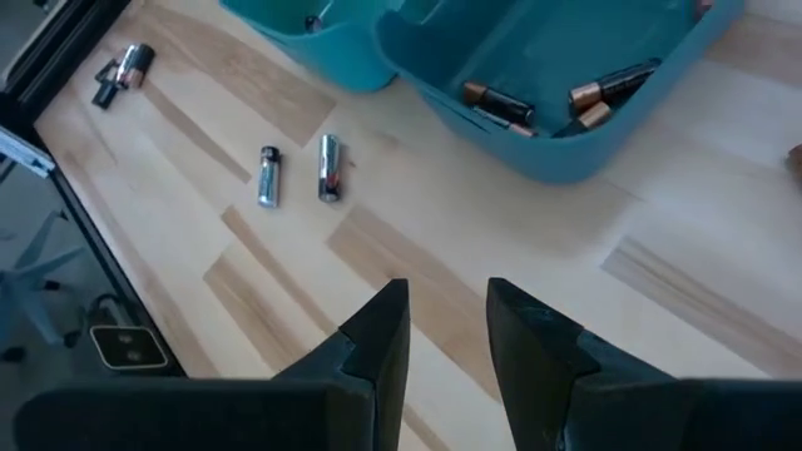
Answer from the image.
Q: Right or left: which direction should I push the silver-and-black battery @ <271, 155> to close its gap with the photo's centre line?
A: right
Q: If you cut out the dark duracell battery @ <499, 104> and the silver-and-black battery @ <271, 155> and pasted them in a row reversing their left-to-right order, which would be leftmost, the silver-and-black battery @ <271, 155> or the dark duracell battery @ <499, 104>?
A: the dark duracell battery
